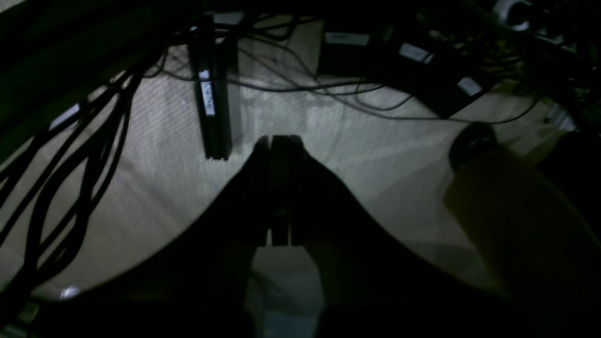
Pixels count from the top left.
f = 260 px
What's the camera depth reading for the surface at (295,70) (centimetres)? Answer: 56.8
For this image, determine the depth of the surface at (402,123). Use centimetres. Answer: 63.8
Find the distance between the surface at (347,117) and the camera. Use centimetres. Answer: 63.1
